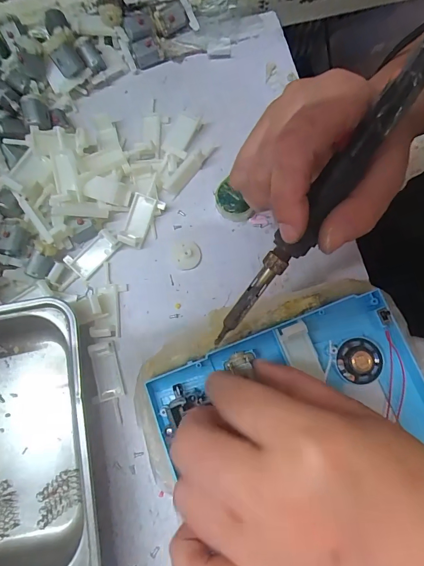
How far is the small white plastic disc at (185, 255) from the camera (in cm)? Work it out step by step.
Edges: (187, 240), (187, 270)
True span: about 2.4 cm
Span in the image = 270 - 240 = 30 px
Focal length: about 350 px
Distance from the camera = focal length * true span / span in the image = 350 * 2.4 / 30 = 28.0 cm
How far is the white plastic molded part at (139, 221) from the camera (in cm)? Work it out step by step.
Edges: (148, 196), (127, 245)
True span: about 4.2 cm
Span in the image = sqrt((148 - 127)^2 + (245 - 196)^2) = 53 px
Distance from the camera = focal length * true span / span in the image = 350 * 4.2 / 53 = 27.7 cm
